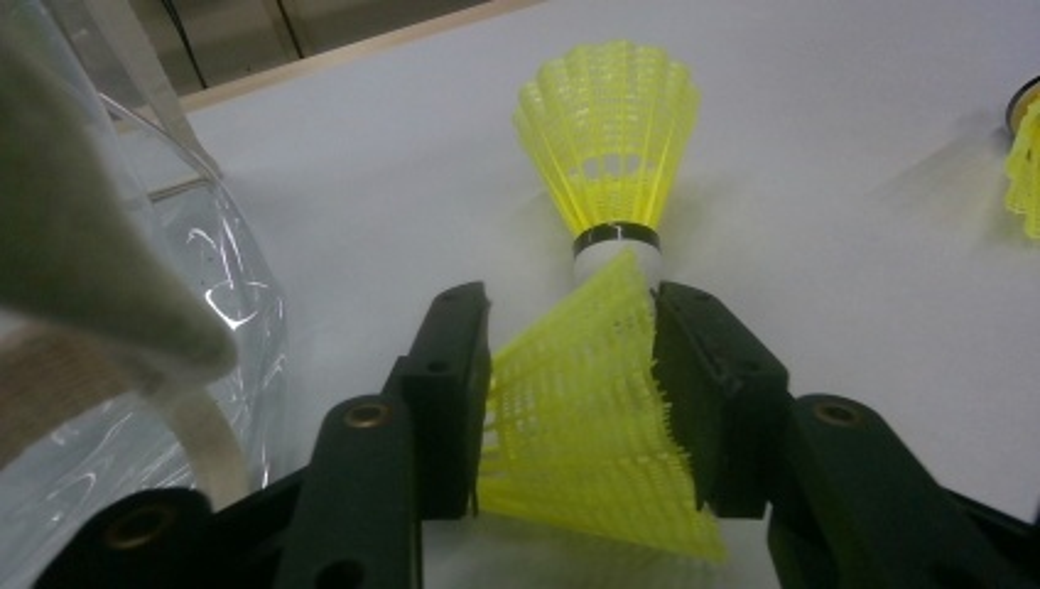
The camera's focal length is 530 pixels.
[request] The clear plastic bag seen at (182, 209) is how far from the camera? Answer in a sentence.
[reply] The clear plastic bag seen at (182, 209) appears at a camera distance of 241 mm.
